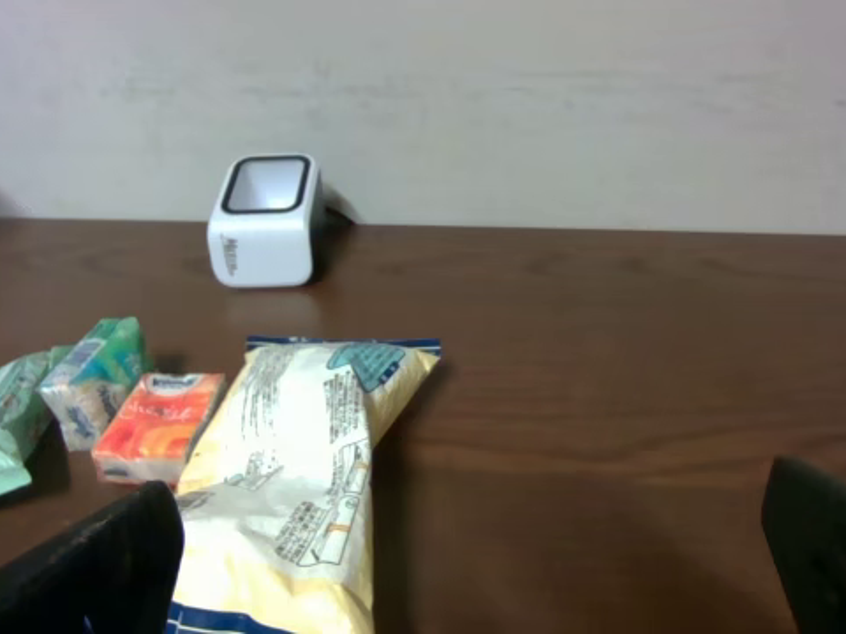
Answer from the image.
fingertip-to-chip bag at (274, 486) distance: 7.6 inches
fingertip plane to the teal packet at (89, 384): 8.0 inches
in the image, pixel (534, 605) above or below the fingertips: below
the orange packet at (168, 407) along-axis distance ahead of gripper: 8.0 inches
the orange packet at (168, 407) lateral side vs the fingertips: left
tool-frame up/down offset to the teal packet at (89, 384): down by 3.9 inches
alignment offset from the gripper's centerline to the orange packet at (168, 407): left by 6.7 inches, down by 4.5 inches
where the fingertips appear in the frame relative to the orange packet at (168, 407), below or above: below
